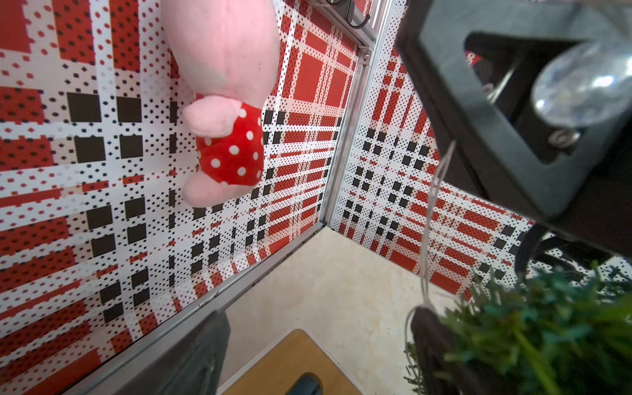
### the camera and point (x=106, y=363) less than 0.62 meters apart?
yes

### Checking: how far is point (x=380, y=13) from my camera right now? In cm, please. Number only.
49.7

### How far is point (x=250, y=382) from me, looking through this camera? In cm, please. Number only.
22.6

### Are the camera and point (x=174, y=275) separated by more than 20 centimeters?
yes

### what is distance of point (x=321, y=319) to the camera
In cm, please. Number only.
38.0

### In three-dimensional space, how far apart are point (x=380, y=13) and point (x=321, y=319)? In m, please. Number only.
0.605

